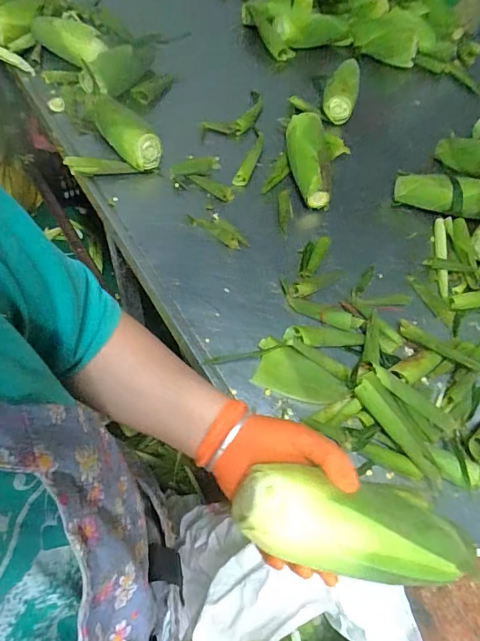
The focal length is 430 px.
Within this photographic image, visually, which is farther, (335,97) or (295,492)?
(335,97)

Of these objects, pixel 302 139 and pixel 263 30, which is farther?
pixel 263 30

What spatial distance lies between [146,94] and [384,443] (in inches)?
37.67

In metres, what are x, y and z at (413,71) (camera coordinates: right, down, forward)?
(0.439, -0.628, 1.092)

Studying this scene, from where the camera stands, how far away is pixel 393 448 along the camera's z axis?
2.551 ft

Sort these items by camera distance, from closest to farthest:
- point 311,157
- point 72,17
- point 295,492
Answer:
point 295,492 → point 311,157 → point 72,17

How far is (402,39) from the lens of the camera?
1.040 metres

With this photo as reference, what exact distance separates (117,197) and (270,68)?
58.2cm

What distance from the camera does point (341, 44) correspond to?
3.519ft

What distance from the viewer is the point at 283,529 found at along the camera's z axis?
31.6 centimetres

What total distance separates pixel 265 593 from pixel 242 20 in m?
1.198

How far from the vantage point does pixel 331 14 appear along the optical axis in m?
1.066

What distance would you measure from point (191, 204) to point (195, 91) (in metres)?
0.491

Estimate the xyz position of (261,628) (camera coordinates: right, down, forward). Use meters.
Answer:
(0.024, 0.344, 0.484)

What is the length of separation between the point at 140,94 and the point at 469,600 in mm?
1149

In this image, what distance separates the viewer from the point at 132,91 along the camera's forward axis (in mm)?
1040

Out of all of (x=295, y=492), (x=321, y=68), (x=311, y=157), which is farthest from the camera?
(x=321, y=68)

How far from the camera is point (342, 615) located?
54.7 cm

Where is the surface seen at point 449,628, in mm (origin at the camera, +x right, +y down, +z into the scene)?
(229, 337, 474)

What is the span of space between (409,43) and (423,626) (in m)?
1.173

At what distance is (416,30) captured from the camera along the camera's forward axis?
1031 mm

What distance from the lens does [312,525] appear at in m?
0.319

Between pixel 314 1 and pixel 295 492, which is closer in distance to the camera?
pixel 295 492
